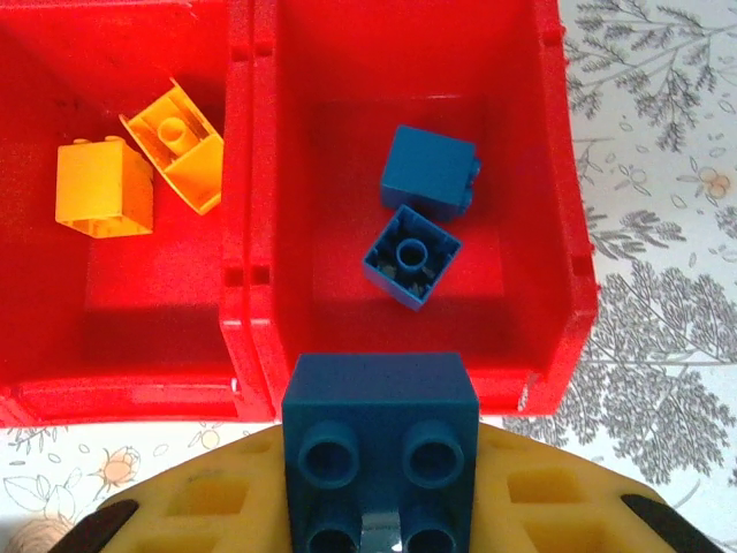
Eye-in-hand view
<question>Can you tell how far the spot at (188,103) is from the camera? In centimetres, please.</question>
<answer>20.9 cm.</answer>
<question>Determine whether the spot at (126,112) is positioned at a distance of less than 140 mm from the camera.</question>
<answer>No.</answer>
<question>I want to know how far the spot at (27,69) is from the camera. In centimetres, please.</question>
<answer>20.0 cm.</answer>
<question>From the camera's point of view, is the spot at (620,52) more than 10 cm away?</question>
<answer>Yes.</answer>
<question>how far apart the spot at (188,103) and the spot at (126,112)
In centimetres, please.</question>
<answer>6.6 cm.</answer>
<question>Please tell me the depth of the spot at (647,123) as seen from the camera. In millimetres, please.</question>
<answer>246 mm.</answer>
